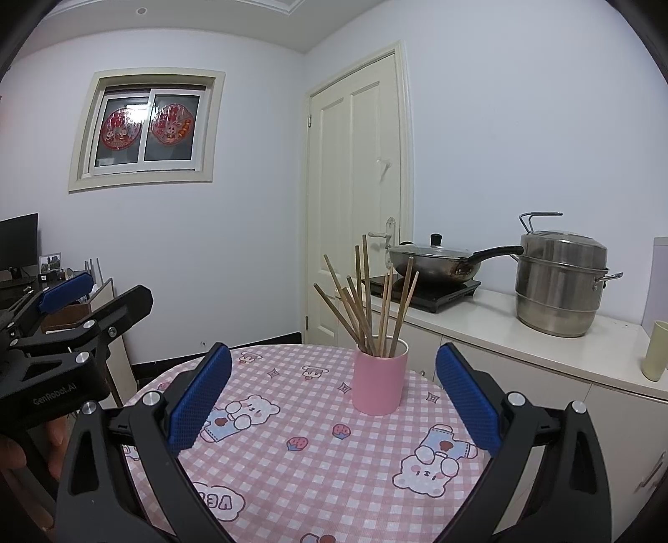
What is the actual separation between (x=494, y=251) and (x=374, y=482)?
55.0cm

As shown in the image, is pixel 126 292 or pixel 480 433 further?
pixel 126 292

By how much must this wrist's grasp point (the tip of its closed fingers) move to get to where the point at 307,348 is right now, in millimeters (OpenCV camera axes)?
(-62, 143, 458)

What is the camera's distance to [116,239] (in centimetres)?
116.9

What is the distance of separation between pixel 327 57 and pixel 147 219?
172.4 cm

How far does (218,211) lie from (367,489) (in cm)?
169.3

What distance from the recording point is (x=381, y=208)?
1290 mm

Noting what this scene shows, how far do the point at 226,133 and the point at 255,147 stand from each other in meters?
0.241

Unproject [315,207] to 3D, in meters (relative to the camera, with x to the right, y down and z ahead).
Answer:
(-0.125, -0.449, 1.761)

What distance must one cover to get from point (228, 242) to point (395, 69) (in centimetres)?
149.3

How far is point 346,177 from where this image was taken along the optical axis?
148.0 centimetres

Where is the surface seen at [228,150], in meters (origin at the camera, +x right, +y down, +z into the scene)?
(-0.711, -0.823, 1.514)

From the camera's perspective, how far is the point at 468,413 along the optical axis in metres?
0.075

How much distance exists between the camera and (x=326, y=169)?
1.622 m

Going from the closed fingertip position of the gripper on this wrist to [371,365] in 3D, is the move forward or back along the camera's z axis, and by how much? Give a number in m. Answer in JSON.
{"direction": "forward", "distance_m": 0.214}

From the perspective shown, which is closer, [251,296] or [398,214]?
[398,214]

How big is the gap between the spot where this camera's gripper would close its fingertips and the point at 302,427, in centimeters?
27.8

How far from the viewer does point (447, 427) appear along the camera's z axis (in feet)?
1.011

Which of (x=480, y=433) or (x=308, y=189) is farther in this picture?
(x=308, y=189)

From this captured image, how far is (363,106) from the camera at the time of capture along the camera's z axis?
1.287 meters

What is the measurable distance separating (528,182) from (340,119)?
3.976ft

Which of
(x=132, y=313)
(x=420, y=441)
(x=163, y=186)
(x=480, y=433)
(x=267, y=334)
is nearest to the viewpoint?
(x=480, y=433)

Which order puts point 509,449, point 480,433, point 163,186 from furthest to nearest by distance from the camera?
1. point 163,186
2. point 480,433
3. point 509,449

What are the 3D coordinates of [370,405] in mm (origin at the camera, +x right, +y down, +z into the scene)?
(57, 204, 355)

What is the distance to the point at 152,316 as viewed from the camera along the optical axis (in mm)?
1377

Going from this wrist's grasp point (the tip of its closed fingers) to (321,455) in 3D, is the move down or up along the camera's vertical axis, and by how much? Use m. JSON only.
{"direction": "down", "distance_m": 0.201}

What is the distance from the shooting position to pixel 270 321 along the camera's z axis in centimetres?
191.2
